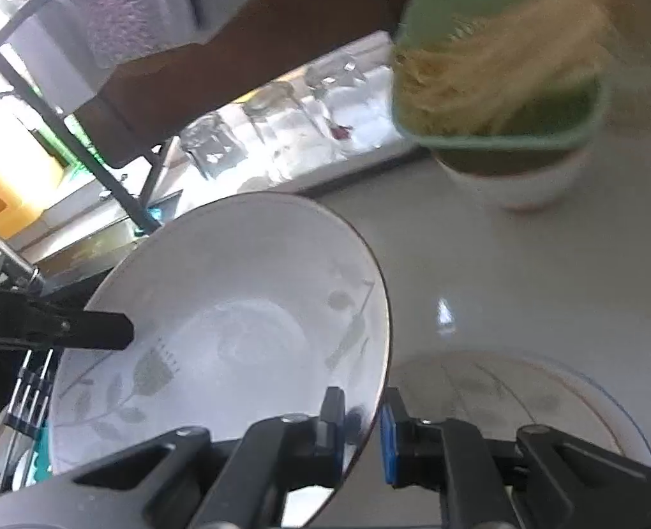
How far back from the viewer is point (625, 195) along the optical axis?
28.1 centimetres

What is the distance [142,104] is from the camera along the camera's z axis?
43.1cm

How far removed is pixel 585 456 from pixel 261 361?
146 mm

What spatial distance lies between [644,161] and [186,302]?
12.81 inches

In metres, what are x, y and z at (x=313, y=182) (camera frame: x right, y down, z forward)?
(-0.011, -0.074, 0.424)

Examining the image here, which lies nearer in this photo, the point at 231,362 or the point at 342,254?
the point at 342,254

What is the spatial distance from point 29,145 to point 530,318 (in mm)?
801

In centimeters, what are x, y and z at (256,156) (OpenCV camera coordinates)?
(-7.2, -11.3, 48.4)

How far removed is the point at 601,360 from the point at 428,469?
19.3 cm

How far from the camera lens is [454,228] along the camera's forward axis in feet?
1.101

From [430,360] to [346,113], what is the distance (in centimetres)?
27.8

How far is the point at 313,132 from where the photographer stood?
1.496 ft

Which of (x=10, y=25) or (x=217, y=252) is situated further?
(x=10, y=25)

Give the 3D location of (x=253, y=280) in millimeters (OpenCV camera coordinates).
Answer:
(-32, 7, 210)

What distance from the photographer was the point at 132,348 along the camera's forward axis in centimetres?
21.6

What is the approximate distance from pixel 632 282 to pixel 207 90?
15.43 inches

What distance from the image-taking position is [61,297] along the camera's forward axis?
622mm

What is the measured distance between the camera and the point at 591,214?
0.286 m

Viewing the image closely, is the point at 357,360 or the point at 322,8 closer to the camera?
the point at 357,360

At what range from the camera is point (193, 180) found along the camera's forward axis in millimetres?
528

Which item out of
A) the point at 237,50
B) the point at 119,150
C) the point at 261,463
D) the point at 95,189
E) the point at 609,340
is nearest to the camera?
the point at 261,463

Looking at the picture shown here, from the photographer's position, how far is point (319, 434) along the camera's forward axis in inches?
3.85

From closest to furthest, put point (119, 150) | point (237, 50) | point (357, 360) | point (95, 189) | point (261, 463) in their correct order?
point (261, 463) → point (357, 360) → point (237, 50) → point (119, 150) → point (95, 189)
